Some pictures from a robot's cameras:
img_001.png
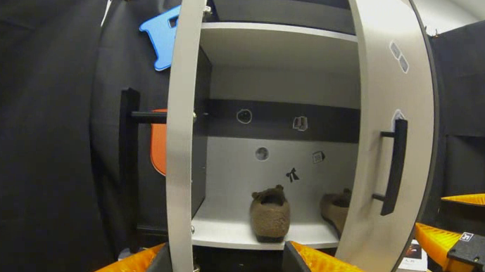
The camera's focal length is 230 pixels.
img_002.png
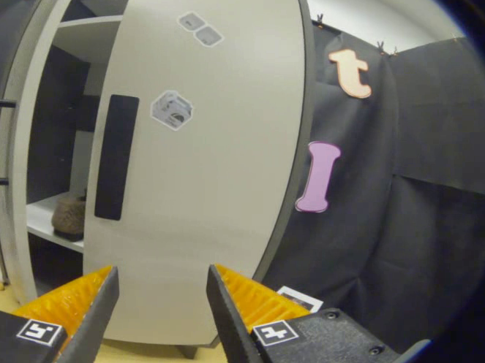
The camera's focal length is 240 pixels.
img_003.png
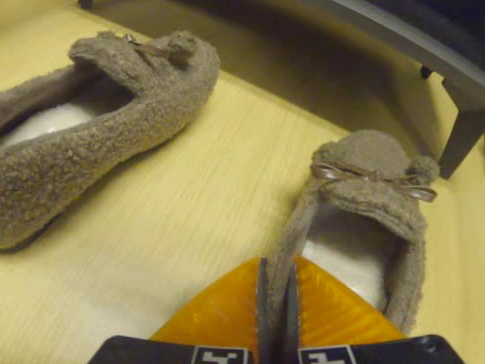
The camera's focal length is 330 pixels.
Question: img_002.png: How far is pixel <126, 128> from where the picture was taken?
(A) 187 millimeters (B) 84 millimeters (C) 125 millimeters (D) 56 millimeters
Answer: A

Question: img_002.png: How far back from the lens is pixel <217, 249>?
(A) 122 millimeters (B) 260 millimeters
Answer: B

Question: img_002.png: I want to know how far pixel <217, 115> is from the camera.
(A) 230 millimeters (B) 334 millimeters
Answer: A

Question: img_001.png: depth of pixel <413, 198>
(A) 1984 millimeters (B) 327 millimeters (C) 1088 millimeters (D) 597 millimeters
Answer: B

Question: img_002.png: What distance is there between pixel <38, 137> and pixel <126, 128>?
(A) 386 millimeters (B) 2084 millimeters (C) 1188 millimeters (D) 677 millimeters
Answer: A

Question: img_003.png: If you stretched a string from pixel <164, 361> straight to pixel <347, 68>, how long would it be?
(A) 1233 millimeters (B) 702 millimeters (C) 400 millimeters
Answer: C

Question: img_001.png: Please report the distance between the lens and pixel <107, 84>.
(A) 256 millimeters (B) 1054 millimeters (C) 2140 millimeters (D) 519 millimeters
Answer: B

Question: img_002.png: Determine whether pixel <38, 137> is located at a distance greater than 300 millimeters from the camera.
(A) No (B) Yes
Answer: B

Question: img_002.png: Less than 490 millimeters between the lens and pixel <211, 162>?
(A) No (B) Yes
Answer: B

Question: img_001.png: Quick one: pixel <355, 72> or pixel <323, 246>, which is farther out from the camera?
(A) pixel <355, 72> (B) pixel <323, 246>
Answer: A

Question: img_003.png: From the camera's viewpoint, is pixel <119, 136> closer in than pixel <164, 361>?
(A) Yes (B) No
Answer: B

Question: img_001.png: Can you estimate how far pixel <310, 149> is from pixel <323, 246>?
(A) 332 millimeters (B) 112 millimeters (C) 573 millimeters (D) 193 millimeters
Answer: A

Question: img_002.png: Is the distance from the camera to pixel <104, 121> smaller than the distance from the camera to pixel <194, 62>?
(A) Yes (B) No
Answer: A

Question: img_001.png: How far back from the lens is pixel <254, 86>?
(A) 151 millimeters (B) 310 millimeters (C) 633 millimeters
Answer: C

